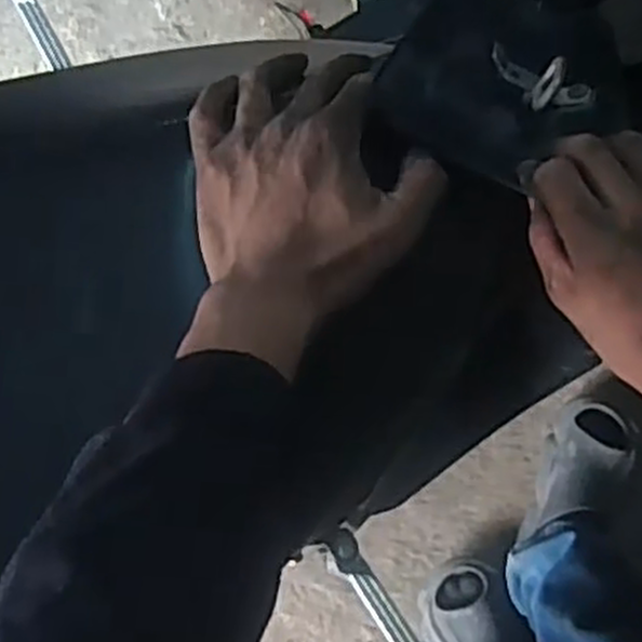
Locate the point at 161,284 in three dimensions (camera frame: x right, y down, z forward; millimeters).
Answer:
(-80, -19, 426)

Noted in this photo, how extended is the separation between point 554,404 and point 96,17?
0.87 metres

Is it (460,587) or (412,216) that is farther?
(460,587)

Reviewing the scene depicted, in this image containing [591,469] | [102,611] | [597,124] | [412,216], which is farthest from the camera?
[591,469]

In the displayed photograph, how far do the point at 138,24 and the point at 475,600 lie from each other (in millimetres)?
938

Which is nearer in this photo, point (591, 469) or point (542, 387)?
point (542, 387)

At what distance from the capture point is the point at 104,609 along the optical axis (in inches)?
9.32

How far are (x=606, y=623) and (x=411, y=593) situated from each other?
0.35m

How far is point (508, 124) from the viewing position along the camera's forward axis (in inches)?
17.31

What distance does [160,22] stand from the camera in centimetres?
123.8

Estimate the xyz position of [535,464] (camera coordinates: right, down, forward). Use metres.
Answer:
(0.285, 0.188, 1.154)

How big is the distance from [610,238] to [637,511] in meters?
0.84

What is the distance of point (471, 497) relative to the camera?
3.798ft

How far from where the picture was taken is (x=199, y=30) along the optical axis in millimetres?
1232

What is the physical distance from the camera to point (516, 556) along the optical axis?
1106 millimetres

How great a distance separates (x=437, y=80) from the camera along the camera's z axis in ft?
1.43

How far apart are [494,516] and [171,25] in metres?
0.84

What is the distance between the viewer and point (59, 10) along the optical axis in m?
1.25

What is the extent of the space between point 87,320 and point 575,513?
2.778ft

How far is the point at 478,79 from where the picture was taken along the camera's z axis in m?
0.45

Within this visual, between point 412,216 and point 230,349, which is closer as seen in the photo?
point 230,349

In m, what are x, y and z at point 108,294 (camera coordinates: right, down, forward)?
(-0.105, -0.014, 0.421)

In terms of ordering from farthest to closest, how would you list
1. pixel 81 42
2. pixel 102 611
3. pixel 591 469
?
1. pixel 81 42
2. pixel 591 469
3. pixel 102 611
